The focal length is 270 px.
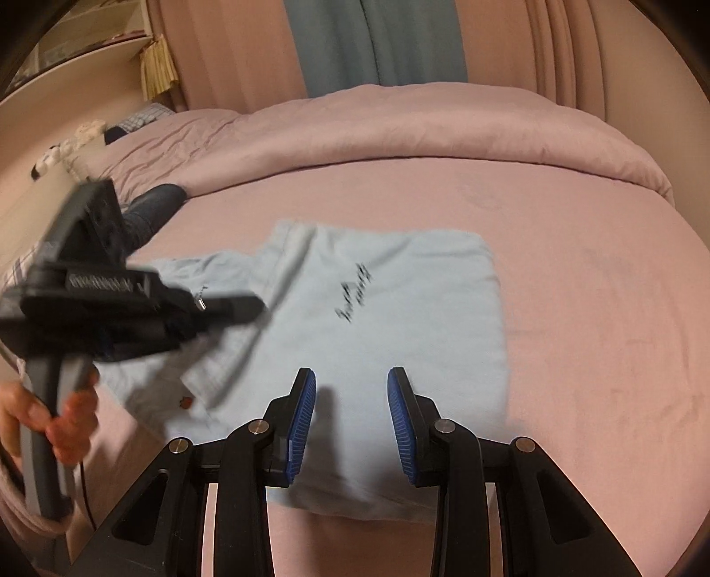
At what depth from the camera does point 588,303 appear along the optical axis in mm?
154

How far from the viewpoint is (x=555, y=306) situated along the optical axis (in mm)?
163

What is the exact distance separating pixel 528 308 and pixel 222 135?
1.207 meters

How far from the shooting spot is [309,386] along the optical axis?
10.8 cm

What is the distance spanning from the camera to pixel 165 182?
1.962 ft

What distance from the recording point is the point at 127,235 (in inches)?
17.07

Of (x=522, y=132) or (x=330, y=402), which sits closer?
(x=330, y=402)

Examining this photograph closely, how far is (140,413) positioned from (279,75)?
146.4 centimetres

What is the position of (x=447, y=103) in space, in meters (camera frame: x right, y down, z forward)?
(0.221, -0.466, 0.486)

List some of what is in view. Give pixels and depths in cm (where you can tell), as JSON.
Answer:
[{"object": "pink bed", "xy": [599, 275]}, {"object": "light-blue cotton pants", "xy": [400, 302], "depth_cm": 17.9}]

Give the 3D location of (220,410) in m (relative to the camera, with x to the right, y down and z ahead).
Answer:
(-0.086, 0.069, 0.153)

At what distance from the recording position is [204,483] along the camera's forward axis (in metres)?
0.062

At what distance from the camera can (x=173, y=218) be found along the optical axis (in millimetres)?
546

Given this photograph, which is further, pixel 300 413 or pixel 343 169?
pixel 343 169

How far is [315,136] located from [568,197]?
43.7 centimetres

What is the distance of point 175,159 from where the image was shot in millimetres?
759

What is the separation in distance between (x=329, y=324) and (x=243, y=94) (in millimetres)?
1506

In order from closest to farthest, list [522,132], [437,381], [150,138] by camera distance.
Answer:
[437,381], [522,132], [150,138]
